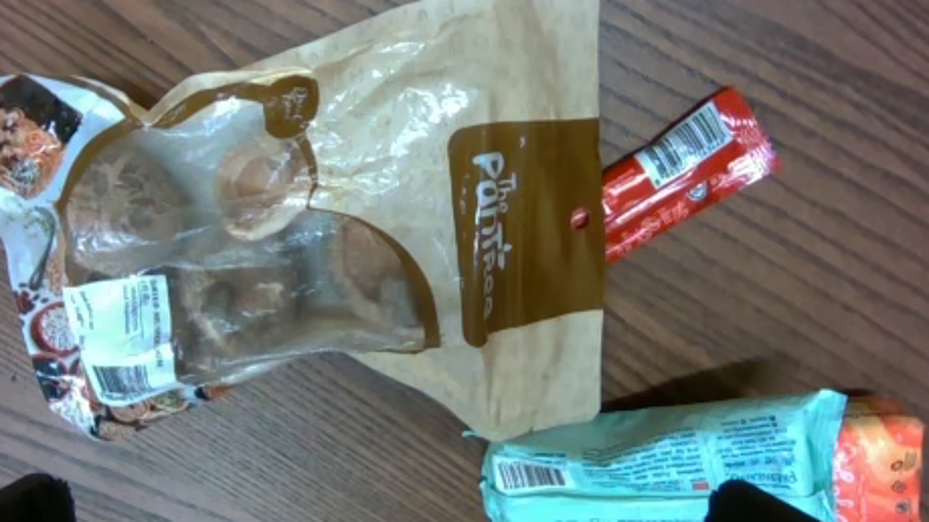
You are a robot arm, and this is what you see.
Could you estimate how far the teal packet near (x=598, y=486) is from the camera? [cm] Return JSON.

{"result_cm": 24}

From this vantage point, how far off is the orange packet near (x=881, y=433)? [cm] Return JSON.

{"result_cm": 24}

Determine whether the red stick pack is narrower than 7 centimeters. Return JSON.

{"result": true}

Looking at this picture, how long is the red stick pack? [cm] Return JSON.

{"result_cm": 6}

